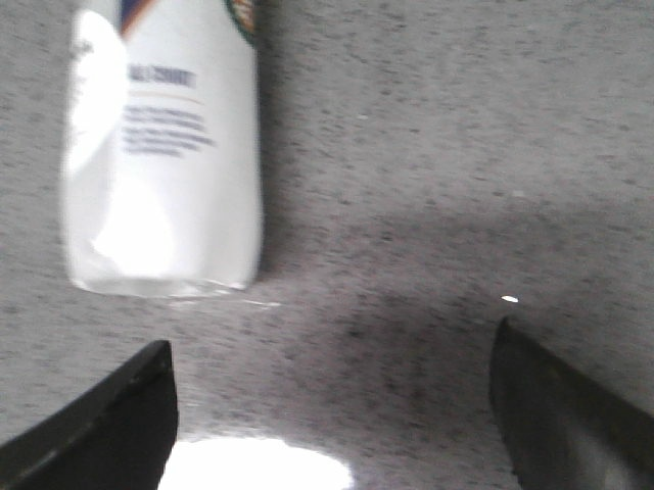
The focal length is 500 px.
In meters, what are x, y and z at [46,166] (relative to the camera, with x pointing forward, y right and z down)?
(0.252, -0.137, -0.033)

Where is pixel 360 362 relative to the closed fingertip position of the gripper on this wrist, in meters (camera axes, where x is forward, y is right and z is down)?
(0.102, 0.013, 0.024)

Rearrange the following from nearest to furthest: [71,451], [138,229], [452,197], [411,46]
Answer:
[71,451], [138,229], [452,197], [411,46]

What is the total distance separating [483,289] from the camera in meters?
0.222

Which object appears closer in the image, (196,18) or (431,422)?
(196,18)

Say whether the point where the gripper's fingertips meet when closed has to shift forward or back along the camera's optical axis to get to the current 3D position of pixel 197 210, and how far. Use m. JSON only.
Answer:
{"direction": "forward", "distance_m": 0.063}

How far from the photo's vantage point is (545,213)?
0.228m

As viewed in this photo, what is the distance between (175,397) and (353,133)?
16.6cm

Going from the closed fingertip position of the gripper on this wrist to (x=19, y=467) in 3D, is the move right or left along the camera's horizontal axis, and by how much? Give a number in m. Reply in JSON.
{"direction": "left", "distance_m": 0.044}

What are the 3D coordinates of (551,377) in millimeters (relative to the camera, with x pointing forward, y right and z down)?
(89, 40, 25)

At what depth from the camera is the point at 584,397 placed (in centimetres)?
8.2

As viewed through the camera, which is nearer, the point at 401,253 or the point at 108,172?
the point at 108,172

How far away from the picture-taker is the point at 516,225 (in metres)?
0.227

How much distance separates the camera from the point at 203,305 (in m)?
0.230

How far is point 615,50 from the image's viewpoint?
9.68 inches

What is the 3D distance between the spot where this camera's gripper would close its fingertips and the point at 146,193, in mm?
95

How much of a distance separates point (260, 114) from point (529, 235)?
14.0 cm

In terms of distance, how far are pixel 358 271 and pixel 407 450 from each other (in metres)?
0.078

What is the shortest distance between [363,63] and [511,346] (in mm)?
186

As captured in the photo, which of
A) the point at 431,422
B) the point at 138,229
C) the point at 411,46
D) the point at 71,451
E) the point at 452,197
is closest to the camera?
the point at 71,451

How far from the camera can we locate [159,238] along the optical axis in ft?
0.561

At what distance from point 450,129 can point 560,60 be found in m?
0.064

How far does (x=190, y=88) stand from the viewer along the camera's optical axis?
18.3 cm

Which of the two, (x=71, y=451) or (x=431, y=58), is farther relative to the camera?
(x=431, y=58)

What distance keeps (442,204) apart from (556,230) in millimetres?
51

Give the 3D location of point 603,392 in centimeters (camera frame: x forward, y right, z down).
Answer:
(8.5, 4.7, 2.7)

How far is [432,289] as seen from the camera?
0.733 feet
